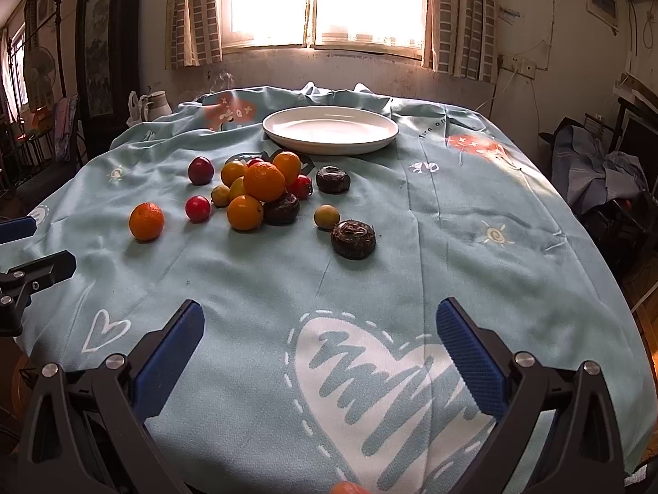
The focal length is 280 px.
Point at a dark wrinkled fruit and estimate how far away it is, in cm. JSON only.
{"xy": [353, 239], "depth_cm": 26.0}
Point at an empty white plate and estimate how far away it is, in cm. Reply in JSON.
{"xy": [331, 129], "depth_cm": 54.1}
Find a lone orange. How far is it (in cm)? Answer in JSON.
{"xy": [146, 221], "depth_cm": 26.3}
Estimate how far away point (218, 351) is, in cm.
17.4
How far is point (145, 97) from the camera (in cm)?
103.2
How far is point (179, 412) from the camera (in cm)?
12.5
